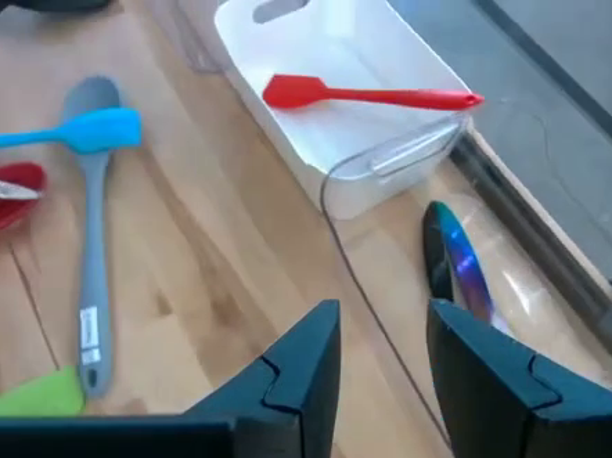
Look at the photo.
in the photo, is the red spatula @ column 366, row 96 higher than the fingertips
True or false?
True.
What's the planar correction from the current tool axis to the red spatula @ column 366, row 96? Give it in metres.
To center the red spatula @ column 366, row 96 on the tool axis, the gripper moves 0.003 metres to the right and 0.040 metres up.
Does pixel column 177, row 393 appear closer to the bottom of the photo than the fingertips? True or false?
True.
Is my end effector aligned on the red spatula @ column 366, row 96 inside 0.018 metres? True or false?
false
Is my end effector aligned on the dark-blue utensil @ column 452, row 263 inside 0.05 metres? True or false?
false
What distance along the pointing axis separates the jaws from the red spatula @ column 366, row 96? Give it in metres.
About 0.299 metres, forward only.
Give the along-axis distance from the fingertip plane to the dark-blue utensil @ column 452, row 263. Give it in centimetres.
Roughly 24.3 centimetres.
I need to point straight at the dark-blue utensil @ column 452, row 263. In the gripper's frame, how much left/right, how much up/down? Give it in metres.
Move the gripper 0.073 metres to the right and 0.087 metres down.
